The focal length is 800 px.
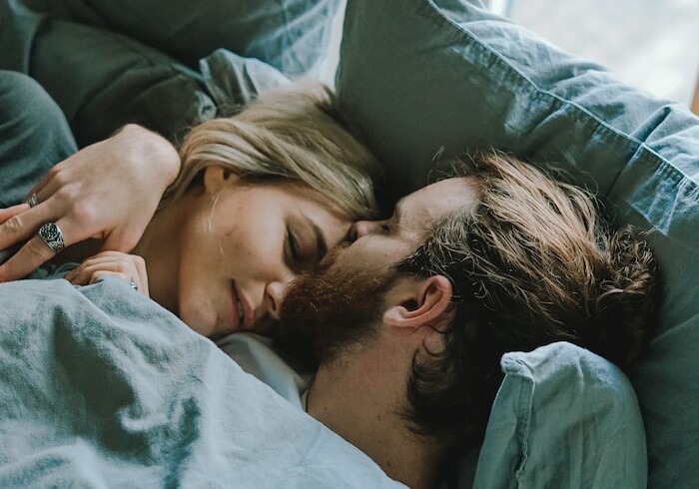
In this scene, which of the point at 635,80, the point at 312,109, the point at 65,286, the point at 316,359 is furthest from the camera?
the point at 635,80

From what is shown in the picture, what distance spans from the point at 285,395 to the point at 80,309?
260 mm

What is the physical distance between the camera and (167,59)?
142cm

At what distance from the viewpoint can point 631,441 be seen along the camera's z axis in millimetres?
793

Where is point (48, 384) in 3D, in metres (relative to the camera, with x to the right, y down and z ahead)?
(-0.29, 0.13, 0.76)

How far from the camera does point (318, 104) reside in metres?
1.29

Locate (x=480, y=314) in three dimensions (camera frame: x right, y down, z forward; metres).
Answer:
(0.15, 0.08, 0.91)

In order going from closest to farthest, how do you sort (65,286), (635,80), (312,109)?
(65,286)
(312,109)
(635,80)

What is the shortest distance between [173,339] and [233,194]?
1.20 feet

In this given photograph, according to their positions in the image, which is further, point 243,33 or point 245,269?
point 243,33

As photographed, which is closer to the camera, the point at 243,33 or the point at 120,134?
the point at 120,134

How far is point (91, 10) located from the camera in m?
1.46

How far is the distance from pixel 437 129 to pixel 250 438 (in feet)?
1.76

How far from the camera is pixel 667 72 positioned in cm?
186

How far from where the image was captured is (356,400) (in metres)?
0.92

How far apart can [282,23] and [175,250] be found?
19.7 inches

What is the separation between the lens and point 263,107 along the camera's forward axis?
1.28 m

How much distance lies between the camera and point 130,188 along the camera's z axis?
109 cm

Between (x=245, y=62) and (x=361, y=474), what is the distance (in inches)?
33.0

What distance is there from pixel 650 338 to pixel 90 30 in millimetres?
1081

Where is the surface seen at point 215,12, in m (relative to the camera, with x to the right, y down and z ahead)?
(-0.23, -0.40, 1.39)

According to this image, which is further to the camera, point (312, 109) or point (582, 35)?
point (582, 35)

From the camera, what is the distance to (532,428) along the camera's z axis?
0.79 m
